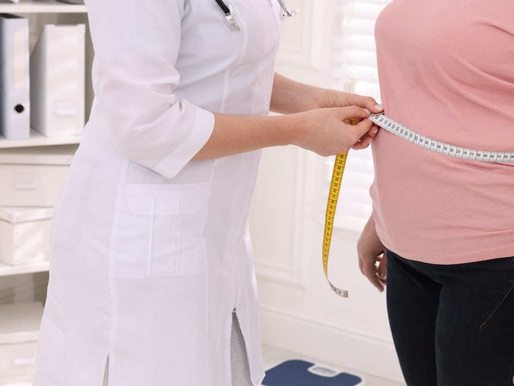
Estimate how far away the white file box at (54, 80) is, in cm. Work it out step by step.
Opposite edges: (58, 24), (57, 136)
Physical size: about 37.0 cm
Size in the image = sqrt((58 - 57)^2 + (136 - 24)^2) = 112 px
Focal length: about 750 px
Distance from the camera = focal length * physical size / size in the image = 750 * 37.0 / 112 = 247.8 cm
